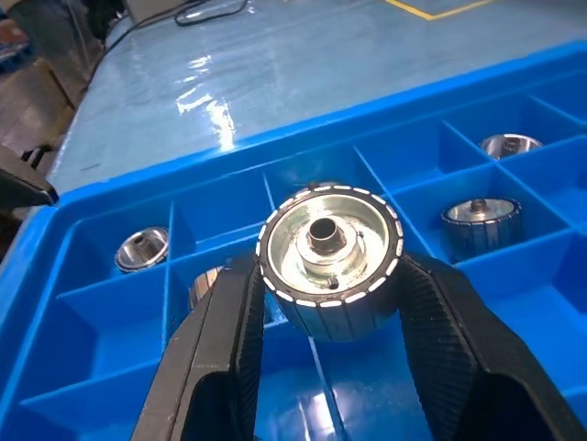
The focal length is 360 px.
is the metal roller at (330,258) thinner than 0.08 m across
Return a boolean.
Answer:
True
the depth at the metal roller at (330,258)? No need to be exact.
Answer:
9 cm.
